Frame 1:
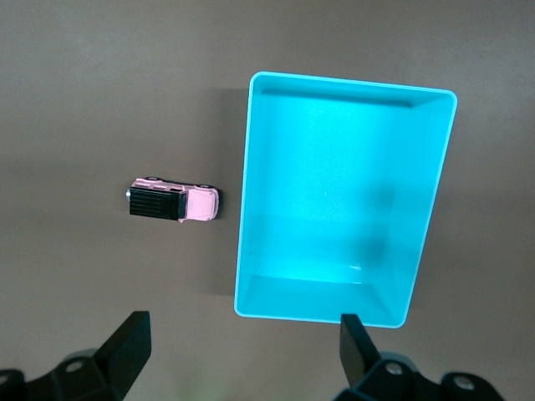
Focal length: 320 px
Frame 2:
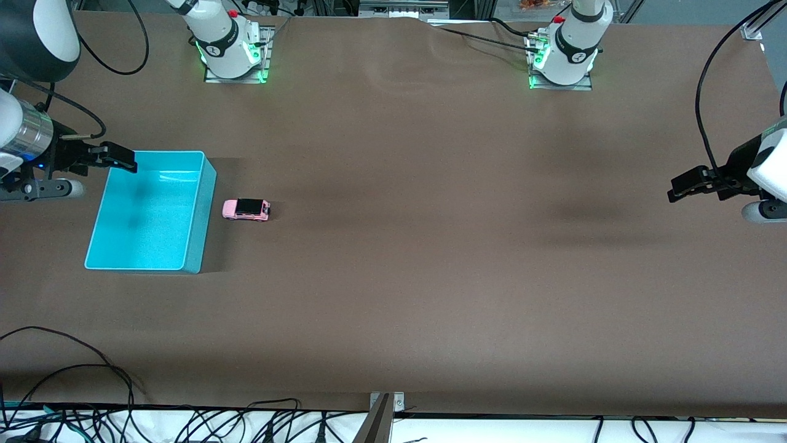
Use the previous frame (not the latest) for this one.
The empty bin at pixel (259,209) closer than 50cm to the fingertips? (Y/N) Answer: Y
